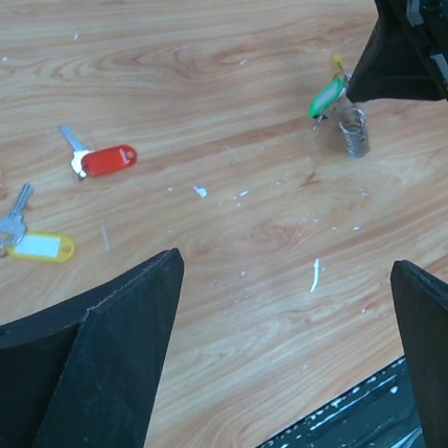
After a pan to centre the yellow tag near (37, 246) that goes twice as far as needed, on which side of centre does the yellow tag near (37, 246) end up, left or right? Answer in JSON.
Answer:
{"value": "right"}
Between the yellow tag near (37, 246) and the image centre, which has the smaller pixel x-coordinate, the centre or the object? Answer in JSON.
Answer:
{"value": "the object"}
